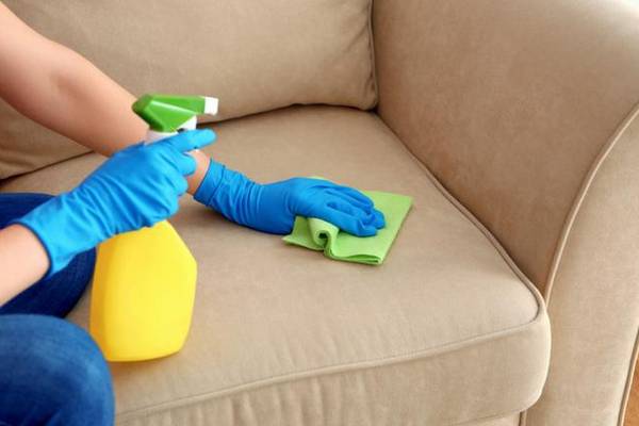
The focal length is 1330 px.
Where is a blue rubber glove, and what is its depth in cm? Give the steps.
Position in the image: (117, 196)
Edges: (41, 241), (213, 138)
Apparent size = √((213 - 41)² + (241 - 138)²) = 200 px
Physical size ≈ 19.7 cm
Distance = focal length × physical size / apparent size = 1330 × 19.7 / 200 = 131.0 cm
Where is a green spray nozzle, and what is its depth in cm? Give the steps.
Position in the image: (173, 110)
Edges: (135, 113), (216, 107)
Apparent size = √((216 - 135)² + (113 - 107)²) = 81 px
Physical size ≈ 8.0 cm
Distance = focal length × physical size / apparent size = 1330 × 8.0 / 81 = 131.4 cm
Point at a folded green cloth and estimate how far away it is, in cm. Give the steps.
Position in the image: (349, 242)
Edges: (287, 242), (403, 220)
Apparent size = √((403 - 287)² + (242 - 220)²) = 118 px
Physical size ≈ 13.3 cm
Distance = focal length × physical size / apparent size = 1330 × 13.3 / 118 = 149.9 cm
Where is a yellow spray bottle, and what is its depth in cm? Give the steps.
Position in the image: (147, 263)
Edges: (132, 359), (175, 97)
Apparent size = √((175 - 132)² + (359 - 97)²) = 266 px
Physical size ≈ 26.6 cm
Distance = focal length × physical size / apparent size = 1330 × 26.6 / 266 = 133.0 cm
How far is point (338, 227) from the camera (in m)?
1.507
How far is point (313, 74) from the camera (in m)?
1.843
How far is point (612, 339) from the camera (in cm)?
153.0
